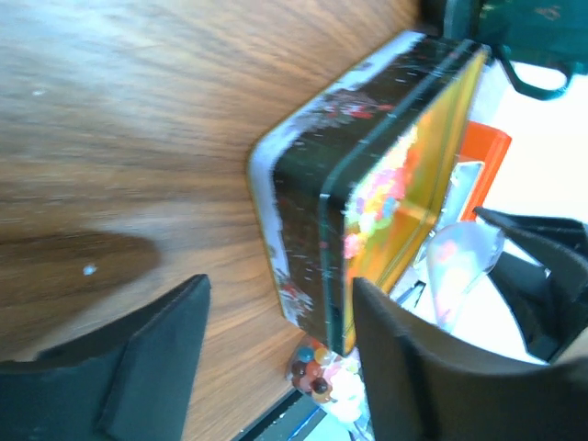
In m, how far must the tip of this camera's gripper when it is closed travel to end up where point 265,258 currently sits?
0.07

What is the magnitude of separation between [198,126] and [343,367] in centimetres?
25.9

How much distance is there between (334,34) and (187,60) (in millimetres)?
92

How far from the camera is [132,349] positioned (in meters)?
0.08

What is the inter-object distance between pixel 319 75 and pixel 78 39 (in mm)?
118

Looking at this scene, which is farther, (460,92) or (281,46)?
(460,92)

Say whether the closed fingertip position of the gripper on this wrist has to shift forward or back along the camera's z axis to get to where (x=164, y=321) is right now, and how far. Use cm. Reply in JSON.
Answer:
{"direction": "back", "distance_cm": 5.3}

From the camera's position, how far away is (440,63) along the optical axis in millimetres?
203

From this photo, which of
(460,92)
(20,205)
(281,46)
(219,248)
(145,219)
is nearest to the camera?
(20,205)

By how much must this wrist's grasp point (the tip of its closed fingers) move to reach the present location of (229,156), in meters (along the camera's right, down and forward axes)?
(-0.023, -0.054, 0.009)

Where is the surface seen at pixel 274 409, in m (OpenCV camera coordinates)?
(-0.025, 0.184, 0.353)

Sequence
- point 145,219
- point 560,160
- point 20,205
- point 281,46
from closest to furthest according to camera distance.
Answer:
point 20,205
point 145,219
point 281,46
point 560,160

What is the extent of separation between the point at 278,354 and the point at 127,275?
19.2 centimetres

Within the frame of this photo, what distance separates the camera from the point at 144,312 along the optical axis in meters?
0.10

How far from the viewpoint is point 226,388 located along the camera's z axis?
248 mm

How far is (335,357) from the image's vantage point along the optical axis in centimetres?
32.5

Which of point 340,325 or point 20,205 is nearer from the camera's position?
point 20,205

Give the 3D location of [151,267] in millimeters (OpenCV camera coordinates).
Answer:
(-61, 18, 147)

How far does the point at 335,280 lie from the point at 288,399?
25.0 cm

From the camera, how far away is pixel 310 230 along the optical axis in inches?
6.60

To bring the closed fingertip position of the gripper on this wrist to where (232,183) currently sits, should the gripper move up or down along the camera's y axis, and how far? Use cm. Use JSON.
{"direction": "up", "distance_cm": 4.3}

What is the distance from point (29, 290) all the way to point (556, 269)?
291mm

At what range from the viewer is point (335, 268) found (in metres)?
0.18

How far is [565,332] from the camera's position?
0.768 feet

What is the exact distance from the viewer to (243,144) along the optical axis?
162mm

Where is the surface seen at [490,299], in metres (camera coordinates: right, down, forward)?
(0.443, 0.178, 0.828)

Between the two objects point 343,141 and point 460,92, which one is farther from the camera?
point 460,92
